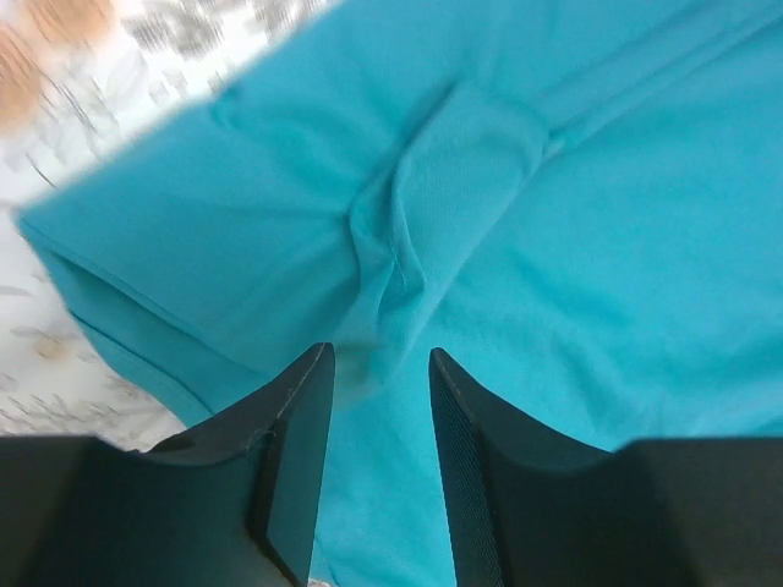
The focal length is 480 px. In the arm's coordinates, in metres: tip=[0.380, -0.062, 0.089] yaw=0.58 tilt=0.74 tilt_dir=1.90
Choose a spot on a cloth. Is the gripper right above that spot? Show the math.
Cloth: at (526, 186)
Where the gripper would land: (350, 319)
Offset right in the picture ≈ 0.081 m
Offset up in the picture ≈ 0.057 m
Picture right, in the arm's axes = (cos(yaw), sin(yaw)) = (cos(0.58), sin(0.58)) = (0.836, 0.548)
Picture up, in the arm's axes = (-sin(yaw), cos(yaw)) = (-0.548, 0.836)
Move = offset right * picture right + offset up * picture up = 0.081 * (0.836, 0.548) + 0.057 * (-0.548, 0.836) = (0.036, 0.092) m
New position = tip + move = (0.380, -0.062) + (0.036, 0.092) = (0.416, 0.030) m
Length of the move = sqrt(0.036^2 + 0.092^2) = 0.099 m
Lined up (within 0.02 m)? 0.099 >= 0.02, so no
